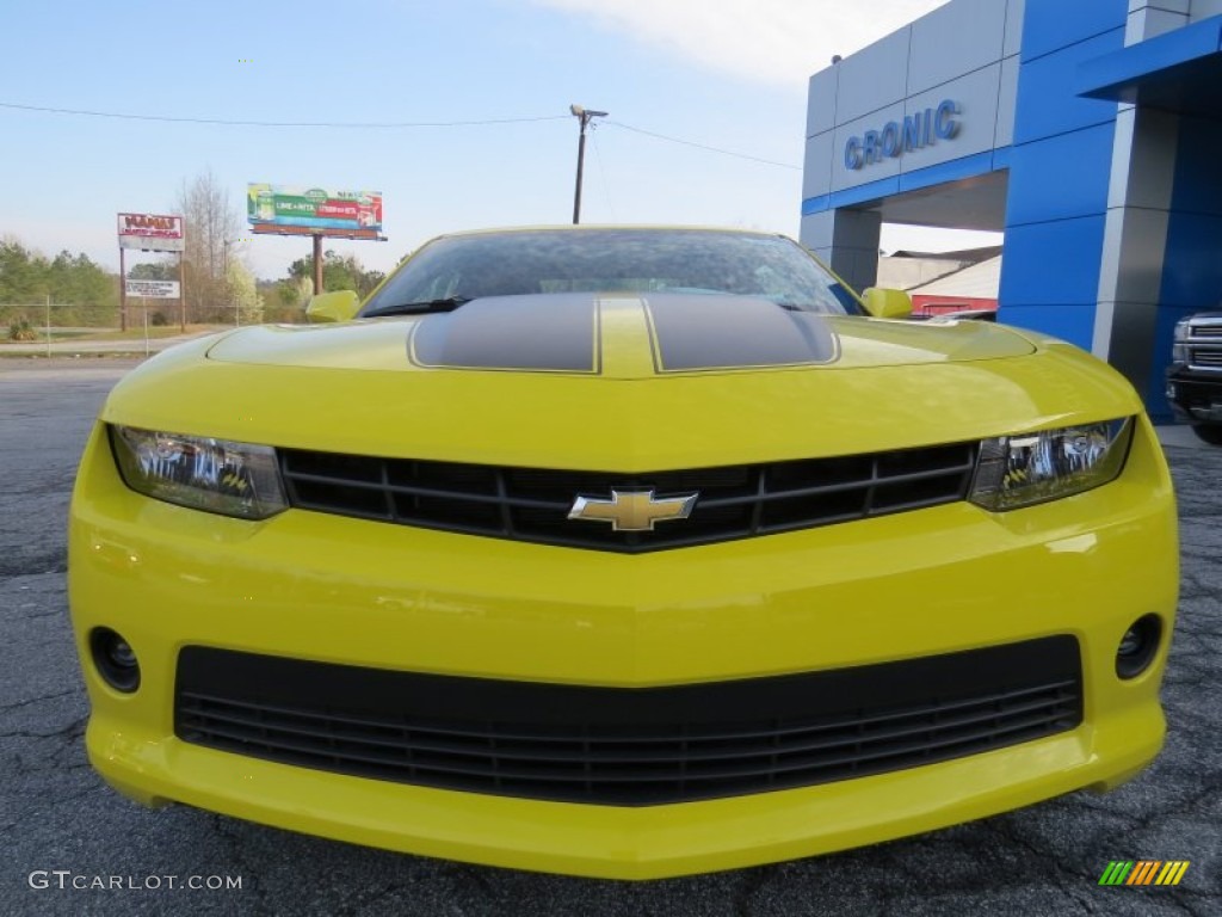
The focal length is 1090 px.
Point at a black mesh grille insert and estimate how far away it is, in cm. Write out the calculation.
Pixel: (627, 721)
Edges: (174, 727), (1079, 715)
Apparent span = sqrt((1079 - 174)^2 + (727 - 715)^2) = 905 px
Physical span ≈ 145.1 cm
Depth = focal length * physical span / apparent span = 1090 * 145.1 / 905 = 174.8 cm
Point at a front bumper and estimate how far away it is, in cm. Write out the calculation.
Pixel: (625, 642)
Edges: (87, 659), (1165, 651)
Apparent span = sqrt((1165 - 87)^2 + (659 - 651)^2) = 1078 px
Physical span ≈ 171.8 cm
Depth = focal length * physical span / apparent span = 1090 * 171.8 / 1078 = 173.7 cm
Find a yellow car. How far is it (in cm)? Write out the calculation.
Pixel: (624, 560)
Edges: (68, 577), (1172, 560)
Apparent span = sqrt((1172 - 68)^2 + (577 - 560)^2) = 1104 px
Physical span ≈ 180.8 cm
Depth = focal length * physical span / apparent span = 1090 * 180.8 / 1104 = 178.5 cm
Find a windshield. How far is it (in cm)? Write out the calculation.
Pixel: (613, 269)
Edges: (401, 269), (852, 295)
Apparent span = sqrt((852 - 401)^2 + (295 - 269)^2) = 452 px
Physical span ≈ 128.9 cm
Depth = focal length * physical span / apparent span = 1090 * 128.9 / 452 = 310.8 cm
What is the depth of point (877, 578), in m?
1.72
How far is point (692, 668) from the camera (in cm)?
167.1
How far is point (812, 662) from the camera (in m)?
1.71
